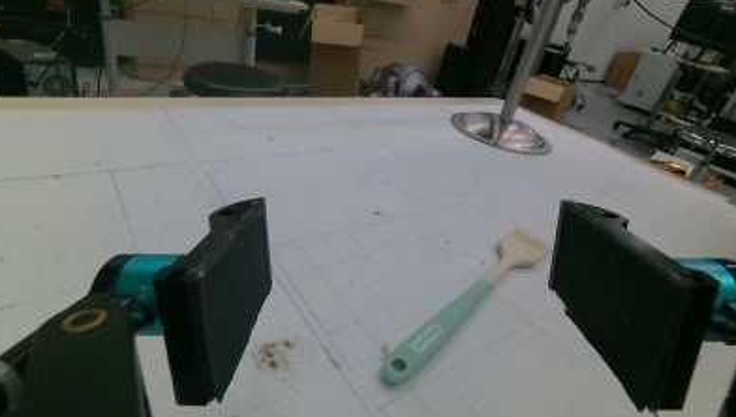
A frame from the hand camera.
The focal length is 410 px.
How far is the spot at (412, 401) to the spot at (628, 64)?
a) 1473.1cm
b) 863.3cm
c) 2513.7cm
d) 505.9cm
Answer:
d
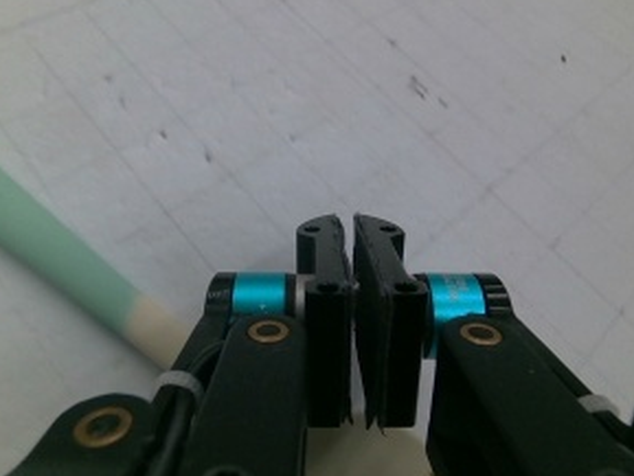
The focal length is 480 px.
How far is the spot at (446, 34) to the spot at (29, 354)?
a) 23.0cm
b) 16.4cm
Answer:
b
